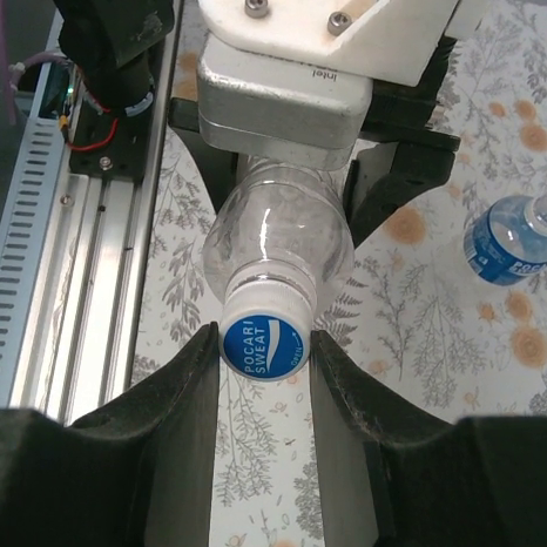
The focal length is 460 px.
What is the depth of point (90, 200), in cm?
43.9
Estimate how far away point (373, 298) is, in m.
0.449
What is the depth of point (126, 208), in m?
0.442
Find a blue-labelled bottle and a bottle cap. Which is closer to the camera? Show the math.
Blue-labelled bottle: pixel (511, 241), depth ≈ 35.2 cm
Bottle cap: pixel (264, 346), depth ≈ 13.7 cm
Comparison: 13.7 < 35.2
Closer: bottle cap
